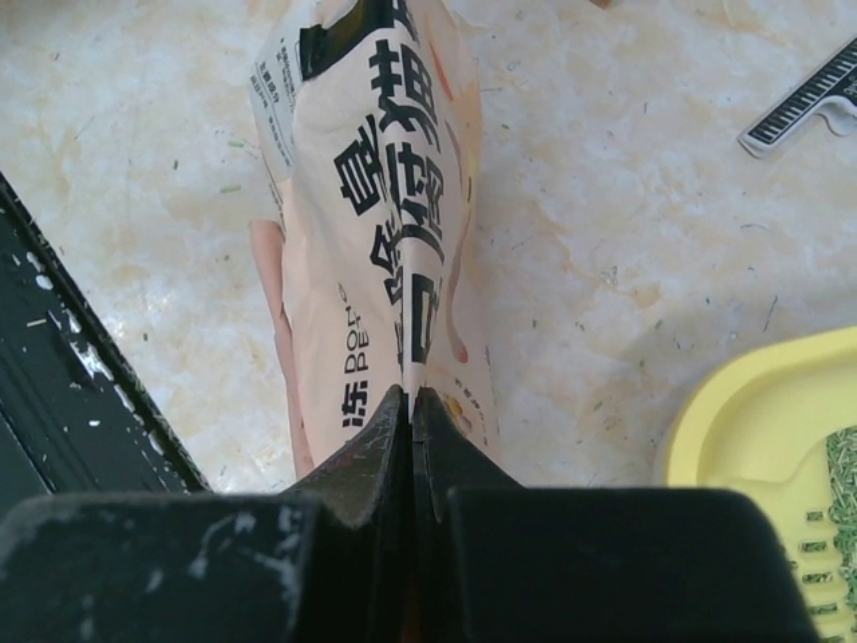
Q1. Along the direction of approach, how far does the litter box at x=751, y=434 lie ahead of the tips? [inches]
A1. 0.8 inches

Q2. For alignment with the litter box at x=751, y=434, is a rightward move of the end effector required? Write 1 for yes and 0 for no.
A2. 1

